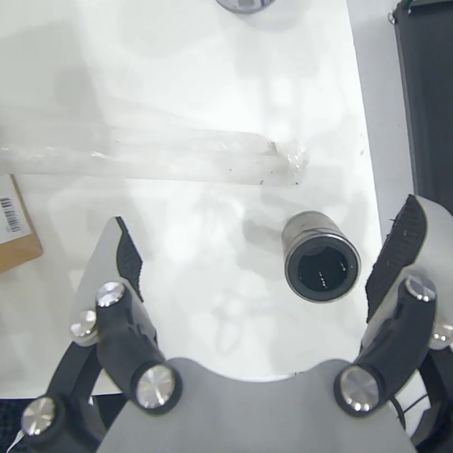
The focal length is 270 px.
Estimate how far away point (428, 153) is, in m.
0.763
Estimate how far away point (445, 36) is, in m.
0.713
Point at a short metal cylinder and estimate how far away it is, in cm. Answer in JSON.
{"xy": [321, 263], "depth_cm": 19.0}
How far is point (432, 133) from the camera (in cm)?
75.3
